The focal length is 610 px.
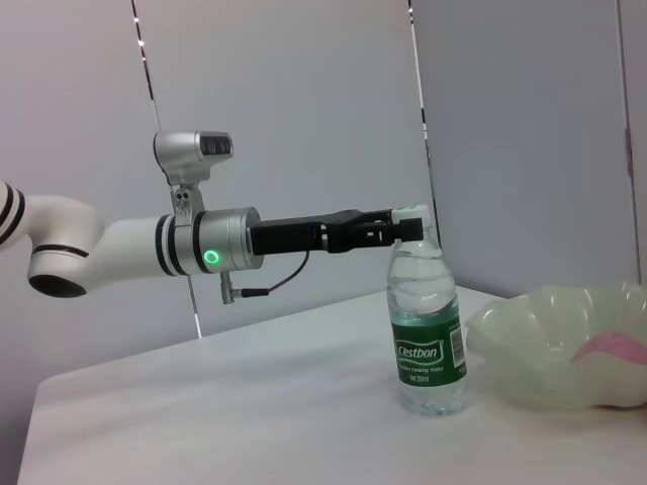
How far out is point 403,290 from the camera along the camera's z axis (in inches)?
20.15

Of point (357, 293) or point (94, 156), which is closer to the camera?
point (94, 156)

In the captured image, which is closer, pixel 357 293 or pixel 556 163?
pixel 556 163

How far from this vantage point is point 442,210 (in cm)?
98.5

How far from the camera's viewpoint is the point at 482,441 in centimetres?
47.2

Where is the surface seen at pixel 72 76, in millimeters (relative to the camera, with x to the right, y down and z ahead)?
(-336, -219, 806)

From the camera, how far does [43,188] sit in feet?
2.644

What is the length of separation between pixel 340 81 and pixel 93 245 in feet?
1.613

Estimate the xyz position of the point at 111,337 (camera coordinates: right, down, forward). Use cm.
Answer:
(-30.2, 13.0, 85.2)

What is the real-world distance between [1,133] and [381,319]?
1.791 ft

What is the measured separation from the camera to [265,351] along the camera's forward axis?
30.38 inches

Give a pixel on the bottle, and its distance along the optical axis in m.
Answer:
(427,334), 0.507 m

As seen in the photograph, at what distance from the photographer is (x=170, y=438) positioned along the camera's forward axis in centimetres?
56.1

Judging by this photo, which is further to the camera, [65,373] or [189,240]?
[65,373]

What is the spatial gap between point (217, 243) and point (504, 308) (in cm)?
29.2

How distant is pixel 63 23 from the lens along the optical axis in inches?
31.40

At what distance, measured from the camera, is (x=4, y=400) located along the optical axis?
81.3 cm

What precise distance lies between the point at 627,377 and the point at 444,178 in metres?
0.547
